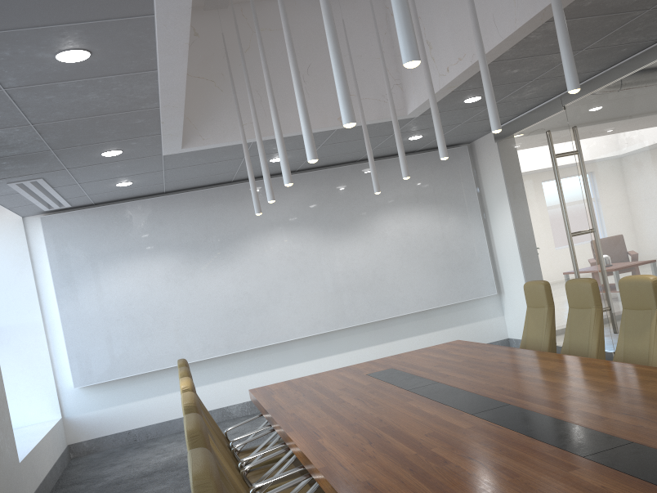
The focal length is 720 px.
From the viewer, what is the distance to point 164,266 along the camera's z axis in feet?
34.9

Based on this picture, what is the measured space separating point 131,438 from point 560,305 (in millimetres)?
6438

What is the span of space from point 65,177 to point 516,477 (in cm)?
658

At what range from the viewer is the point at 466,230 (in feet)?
38.3

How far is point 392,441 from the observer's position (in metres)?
4.07

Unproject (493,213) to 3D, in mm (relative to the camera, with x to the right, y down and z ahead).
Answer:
(2663, -528, 11649)

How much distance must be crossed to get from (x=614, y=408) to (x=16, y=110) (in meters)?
4.51

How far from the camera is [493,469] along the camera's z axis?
3.21 metres

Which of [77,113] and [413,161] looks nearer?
[77,113]

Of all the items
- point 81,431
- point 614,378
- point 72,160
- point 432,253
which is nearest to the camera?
point 614,378

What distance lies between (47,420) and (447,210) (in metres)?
6.74

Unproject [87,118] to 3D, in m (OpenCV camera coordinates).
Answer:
(-1.96, -1.03, 5.96)

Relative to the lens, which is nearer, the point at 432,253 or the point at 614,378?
the point at 614,378

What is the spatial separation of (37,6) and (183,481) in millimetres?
5509

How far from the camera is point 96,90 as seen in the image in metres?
5.26

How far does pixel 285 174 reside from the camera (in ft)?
18.7

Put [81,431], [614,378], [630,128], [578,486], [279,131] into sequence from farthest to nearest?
[81,431] → [630,128] → [279,131] → [614,378] → [578,486]

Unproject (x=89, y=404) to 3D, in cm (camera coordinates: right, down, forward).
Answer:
(-343, 227, 1048)

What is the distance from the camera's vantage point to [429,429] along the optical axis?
4.17m

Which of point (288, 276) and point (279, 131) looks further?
point (288, 276)

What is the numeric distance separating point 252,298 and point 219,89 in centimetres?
382

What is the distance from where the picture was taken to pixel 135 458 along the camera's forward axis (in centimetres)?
949

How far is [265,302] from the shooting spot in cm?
1091
